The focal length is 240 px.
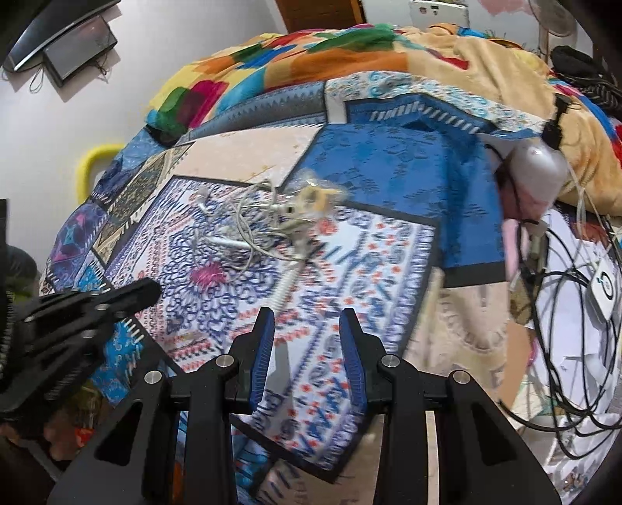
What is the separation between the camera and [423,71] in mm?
212

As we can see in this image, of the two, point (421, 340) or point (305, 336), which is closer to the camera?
point (421, 340)

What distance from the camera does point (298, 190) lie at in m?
0.196

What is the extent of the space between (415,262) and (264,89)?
0.364 meters

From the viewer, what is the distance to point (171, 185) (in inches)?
10.92

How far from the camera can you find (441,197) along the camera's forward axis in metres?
0.153

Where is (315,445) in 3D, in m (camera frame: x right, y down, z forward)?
(0.006, 0.103, 0.102)

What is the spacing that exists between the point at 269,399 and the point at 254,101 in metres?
0.417

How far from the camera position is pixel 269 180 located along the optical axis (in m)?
0.214

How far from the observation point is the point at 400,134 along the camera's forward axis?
0.649 feet

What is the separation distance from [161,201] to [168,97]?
50.8 cm

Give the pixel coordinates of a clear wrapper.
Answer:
[315,194]

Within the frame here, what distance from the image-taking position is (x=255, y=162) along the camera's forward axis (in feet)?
0.774

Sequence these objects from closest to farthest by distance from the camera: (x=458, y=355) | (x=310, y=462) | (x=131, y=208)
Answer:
(x=310, y=462)
(x=458, y=355)
(x=131, y=208)

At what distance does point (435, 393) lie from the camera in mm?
63

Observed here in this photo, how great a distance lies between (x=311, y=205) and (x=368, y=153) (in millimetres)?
80

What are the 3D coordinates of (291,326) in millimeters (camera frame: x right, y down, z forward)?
(-7, 42, 142)

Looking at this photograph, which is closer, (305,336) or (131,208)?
(305,336)
